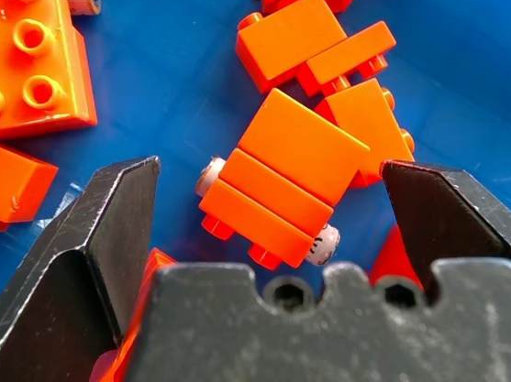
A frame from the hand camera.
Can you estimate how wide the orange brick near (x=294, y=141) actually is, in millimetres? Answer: Around 20 mm, I'd say.
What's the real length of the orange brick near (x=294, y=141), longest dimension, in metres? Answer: It's 0.032 m long.
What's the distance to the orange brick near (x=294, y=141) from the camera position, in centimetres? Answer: Approximately 10.4 cm.
